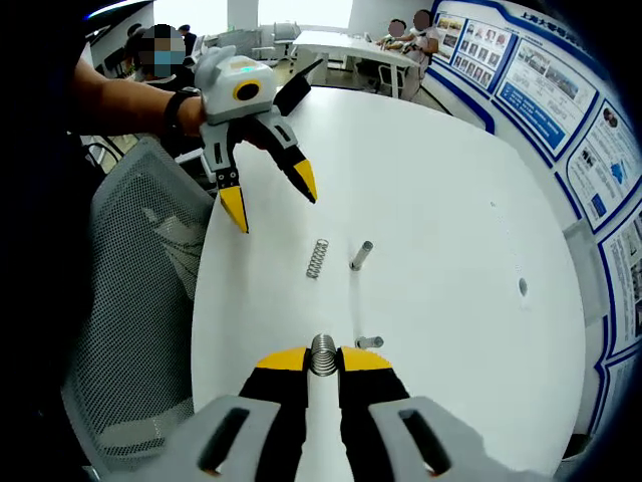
extra camera distance pixel [353, 212] compared to pixel [265, 274] (millimeters) = 60
nearer the camera, pixel [440, 377] or pixel [345, 84] = pixel [440, 377]
camera-to-pixel [417, 101] distance (millimeters) = 2315
pixel [167, 304] depth estimate (millimeters) = 215
camera depth of pixel [318, 196] (millimeters) = 327
